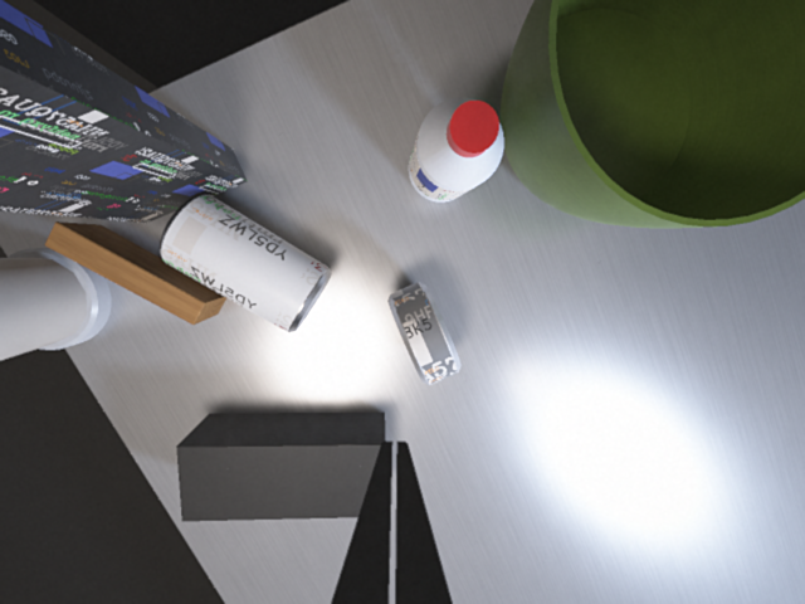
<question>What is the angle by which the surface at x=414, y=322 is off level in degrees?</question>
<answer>29</answer>
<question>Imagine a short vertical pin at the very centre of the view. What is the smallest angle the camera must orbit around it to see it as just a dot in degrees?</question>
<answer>9</answer>
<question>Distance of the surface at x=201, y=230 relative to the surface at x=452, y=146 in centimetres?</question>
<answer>19.4</answer>
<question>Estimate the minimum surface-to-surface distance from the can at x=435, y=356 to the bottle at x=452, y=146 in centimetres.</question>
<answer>7.4</answer>
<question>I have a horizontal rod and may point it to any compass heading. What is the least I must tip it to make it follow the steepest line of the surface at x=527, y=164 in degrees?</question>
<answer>83</answer>
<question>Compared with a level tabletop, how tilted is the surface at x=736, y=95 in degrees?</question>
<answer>80</answer>
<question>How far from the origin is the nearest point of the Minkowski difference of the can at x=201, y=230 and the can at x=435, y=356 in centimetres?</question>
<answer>5.3</answer>
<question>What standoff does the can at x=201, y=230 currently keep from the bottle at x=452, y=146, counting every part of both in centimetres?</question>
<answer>10.5</answer>
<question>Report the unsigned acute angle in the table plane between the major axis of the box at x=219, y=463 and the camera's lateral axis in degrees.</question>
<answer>1</answer>
